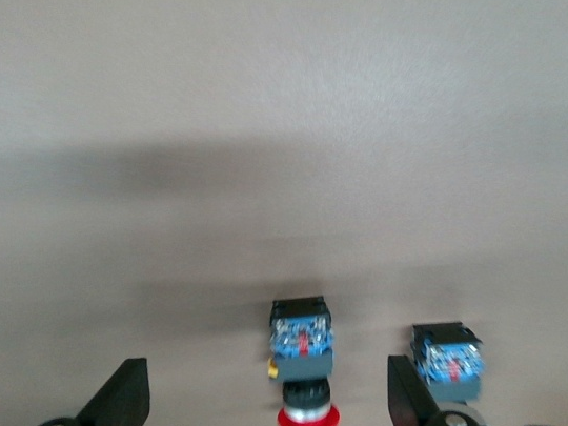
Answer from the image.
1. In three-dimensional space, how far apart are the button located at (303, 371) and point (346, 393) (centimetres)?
5.6
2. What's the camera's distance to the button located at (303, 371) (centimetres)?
22.7
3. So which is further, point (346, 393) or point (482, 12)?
point (346, 393)
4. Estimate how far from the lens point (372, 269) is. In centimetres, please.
24.7
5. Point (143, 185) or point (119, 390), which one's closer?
point (119, 390)
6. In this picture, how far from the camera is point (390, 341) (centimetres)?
25.7
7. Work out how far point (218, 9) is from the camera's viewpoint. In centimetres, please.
21.6
